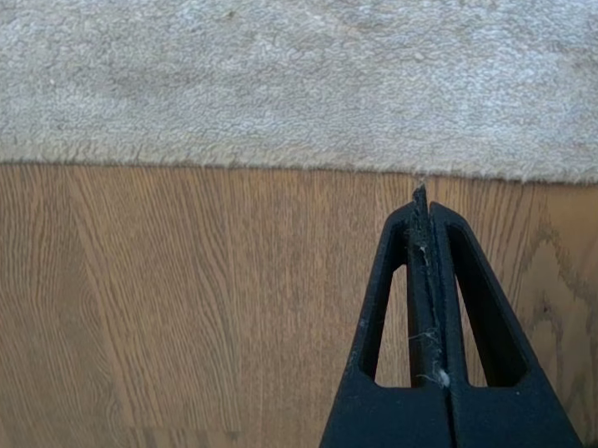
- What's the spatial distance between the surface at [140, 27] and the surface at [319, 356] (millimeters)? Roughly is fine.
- 311 mm
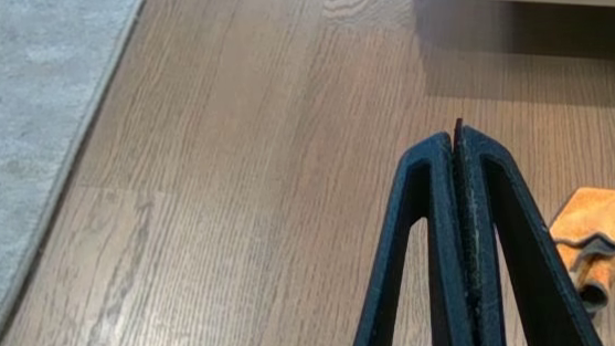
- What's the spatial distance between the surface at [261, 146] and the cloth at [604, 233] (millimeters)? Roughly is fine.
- 428 mm
